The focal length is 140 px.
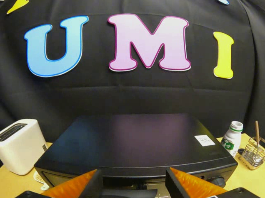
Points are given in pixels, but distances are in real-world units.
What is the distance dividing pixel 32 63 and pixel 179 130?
0.662 m

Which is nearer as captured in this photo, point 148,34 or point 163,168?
point 163,168

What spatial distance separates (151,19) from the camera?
513mm

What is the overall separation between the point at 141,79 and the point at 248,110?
0.829m

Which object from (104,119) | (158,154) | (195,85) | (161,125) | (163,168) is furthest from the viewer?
(195,85)

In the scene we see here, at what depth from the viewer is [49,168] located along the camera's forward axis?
0.151 metres

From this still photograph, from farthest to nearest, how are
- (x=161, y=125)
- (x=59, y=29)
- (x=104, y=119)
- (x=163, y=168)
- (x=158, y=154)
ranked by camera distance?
(x=59, y=29) → (x=104, y=119) → (x=161, y=125) → (x=158, y=154) → (x=163, y=168)

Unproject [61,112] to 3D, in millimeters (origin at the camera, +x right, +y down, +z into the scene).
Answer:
(-328, 62, 572)

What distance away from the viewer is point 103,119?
0.335 m

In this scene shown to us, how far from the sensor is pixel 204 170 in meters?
0.143

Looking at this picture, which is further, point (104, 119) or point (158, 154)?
point (104, 119)

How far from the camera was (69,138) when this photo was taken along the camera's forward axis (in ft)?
0.787

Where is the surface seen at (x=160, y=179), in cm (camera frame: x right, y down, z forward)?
(3.6, 11.8, 14.3)

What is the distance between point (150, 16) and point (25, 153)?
79.9cm

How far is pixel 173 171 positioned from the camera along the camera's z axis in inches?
4.66

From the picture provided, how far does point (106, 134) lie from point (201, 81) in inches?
21.94

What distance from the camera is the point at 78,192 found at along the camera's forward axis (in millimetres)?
78

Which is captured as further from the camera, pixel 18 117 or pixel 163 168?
pixel 18 117

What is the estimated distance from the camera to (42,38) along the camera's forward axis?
0.467 meters

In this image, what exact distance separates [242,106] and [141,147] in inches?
34.42

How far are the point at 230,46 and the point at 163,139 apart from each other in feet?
2.502

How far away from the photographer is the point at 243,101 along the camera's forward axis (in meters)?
0.688

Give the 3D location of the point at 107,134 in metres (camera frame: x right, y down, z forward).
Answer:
(-0.051, 0.079, 0.258)
